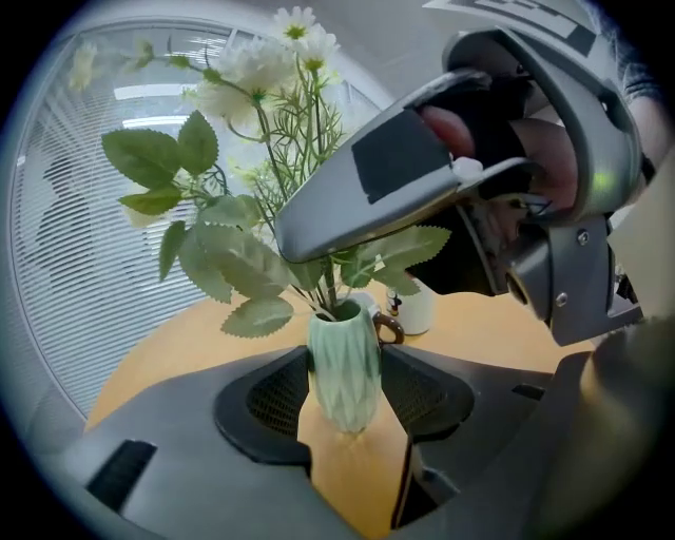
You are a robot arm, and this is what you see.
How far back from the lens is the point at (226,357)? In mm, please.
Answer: 208 millimeters
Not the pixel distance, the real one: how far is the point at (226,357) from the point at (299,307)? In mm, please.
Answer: 192 millimeters
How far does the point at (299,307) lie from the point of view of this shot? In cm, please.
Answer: 37.2 centimeters
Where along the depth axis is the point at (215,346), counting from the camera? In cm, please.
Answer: 23.0 centimeters
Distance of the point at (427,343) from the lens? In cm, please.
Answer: 21.7 centimeters
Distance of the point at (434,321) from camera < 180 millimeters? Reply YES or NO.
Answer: NO
